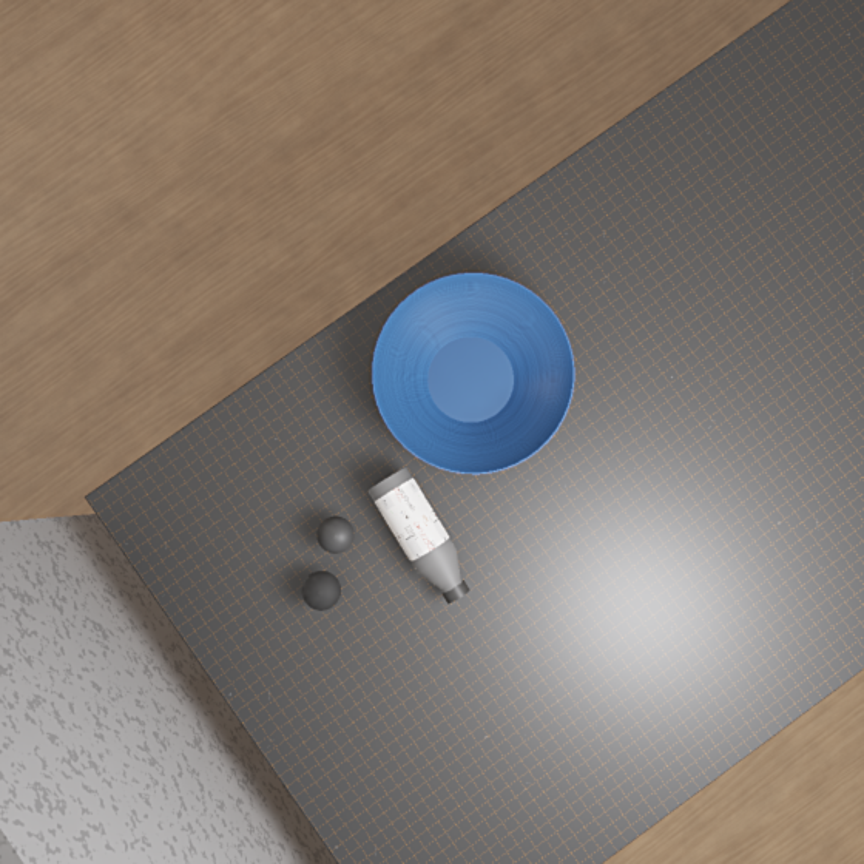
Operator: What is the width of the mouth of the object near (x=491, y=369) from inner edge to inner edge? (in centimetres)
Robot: 22.3
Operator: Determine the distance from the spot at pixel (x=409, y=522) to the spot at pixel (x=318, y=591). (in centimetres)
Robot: 12.8
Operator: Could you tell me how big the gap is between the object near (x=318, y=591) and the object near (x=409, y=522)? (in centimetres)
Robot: 8.2
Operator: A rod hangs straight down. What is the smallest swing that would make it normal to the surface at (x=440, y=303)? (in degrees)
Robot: 46
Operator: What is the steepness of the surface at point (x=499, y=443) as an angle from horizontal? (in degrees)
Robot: 44
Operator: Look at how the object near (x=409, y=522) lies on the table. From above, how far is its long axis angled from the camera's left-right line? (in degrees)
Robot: 59
